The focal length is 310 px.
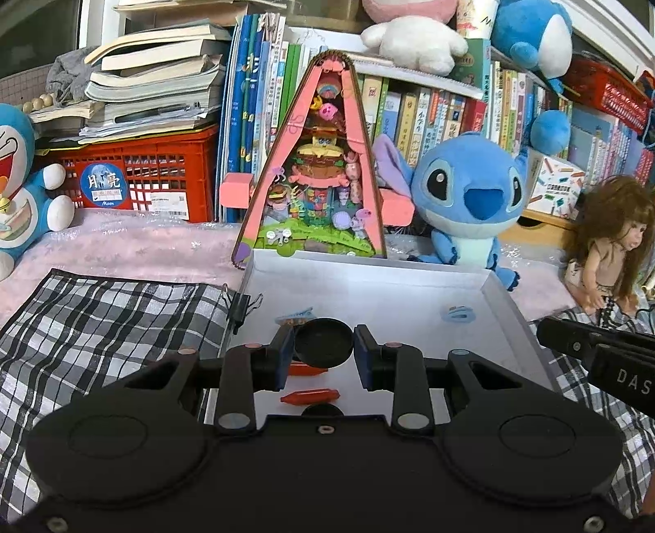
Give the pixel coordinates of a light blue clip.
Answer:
(459,314)

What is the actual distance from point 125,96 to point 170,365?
37.6 centimetres

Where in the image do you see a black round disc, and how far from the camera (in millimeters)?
(324, 342), 160 millimeters

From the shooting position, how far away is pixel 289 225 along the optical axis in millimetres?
329

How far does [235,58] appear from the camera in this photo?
30.1 cm

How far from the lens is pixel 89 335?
22.3 cm

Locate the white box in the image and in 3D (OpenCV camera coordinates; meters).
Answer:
[498,295], at (0.208, 0.045, 0.325)

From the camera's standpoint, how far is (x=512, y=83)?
0.358 m

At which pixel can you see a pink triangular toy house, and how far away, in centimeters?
[317,172], 30.3 centimeters

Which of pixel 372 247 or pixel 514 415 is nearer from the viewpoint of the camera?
pixel 514 415

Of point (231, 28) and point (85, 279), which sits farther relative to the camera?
point (231, 28)

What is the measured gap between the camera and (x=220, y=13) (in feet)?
0.957

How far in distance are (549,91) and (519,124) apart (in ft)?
0.305

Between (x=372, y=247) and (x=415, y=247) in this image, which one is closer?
(x=372, y=247)

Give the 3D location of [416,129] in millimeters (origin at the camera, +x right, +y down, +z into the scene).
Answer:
(129, -183, 395)

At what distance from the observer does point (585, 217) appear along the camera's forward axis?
36.8cm

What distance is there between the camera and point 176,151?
0.343 meters

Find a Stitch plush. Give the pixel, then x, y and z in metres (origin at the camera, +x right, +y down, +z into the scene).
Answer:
(467, 197), at (0.150, -0.064, 0.295)

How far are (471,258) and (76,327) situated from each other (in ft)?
1.482

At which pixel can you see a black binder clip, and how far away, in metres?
(240, 308), 0.252 metres

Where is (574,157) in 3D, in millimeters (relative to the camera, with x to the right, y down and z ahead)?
(454, -184, 397)

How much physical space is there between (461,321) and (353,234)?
0.154m

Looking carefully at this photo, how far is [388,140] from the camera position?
339 mm
